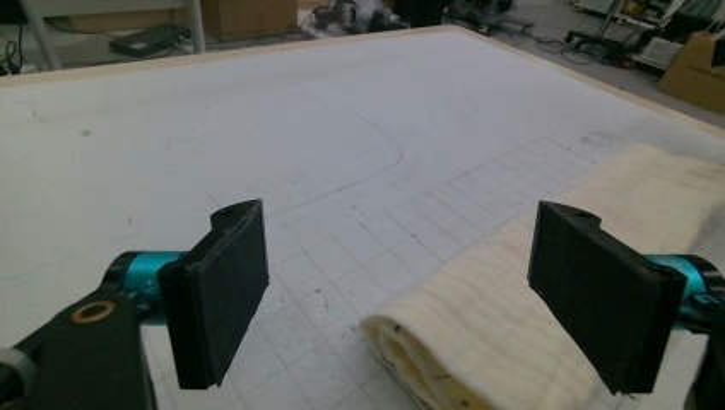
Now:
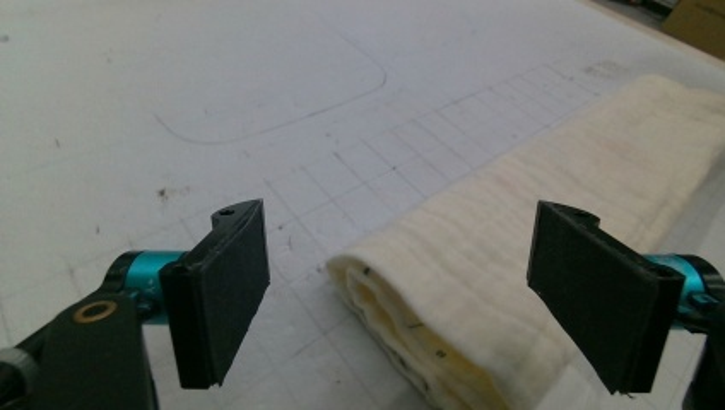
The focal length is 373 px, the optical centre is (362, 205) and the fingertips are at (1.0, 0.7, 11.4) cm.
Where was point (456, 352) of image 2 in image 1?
[478, 399]
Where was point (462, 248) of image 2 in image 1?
[478, 307]
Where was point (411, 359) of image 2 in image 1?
[438, 408]
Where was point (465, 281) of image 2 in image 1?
[483, 336]
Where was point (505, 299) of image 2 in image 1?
[518, 353]
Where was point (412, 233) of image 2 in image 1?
[434, 294]
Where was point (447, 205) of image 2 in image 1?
[462, 269]
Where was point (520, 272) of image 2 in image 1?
[530, 328]
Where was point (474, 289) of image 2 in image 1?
[491, 344]
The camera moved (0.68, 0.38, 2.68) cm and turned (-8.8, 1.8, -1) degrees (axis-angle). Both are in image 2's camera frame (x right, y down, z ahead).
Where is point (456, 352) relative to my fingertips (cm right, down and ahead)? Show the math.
Match in image 1: (478, 399)
Lens distortion: small, but the point shifts too little to triangulate reliably
Estimated depth: about 10.8 cm
Right of the camera = (x - centre x) * depth / focal length = (456 - 362) * 10.8 / 373 = 2.7 cm
Down from the camera = (y - centre y) * depth / focal length = (352 - 205) * 10.8 / 373 = 4.3 cm
From the fingertips = (right, down, depth) - fingertips = (2.7, 4.3, 10.8) - (1.0, 0.7, 11.4) = (1.7, 3.6, -0.6) cm
Between the fingers? no
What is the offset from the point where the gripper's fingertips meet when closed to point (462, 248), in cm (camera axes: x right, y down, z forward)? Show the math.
Match in image 1: (478, 307)
Lens distortion: small
Corrected for the turn = (478, 307) rotated by (8.8, -1.8, 1) degrees = (461, 249)
Disparity in x = 461 - 462 = -1 px, too small to triangulate
Estimated depth: about 13.3 cm
Right of the camera = (x - centre x) * depth / focal length = (462 - 362) * 13.3 / 373 = 3.6 cm
Down from the camera = (y - centre y) * depth / focal length = (248 - 205) * 13.3 / 373 = 1.5 cm
From the fingertips = (right, down, depth) - fingertips = (3.6, 1.5, 13.3) - (1.0, 0.7, 11.4) = (2.6, 0.8, 1.9) cm
Between the fingers? no
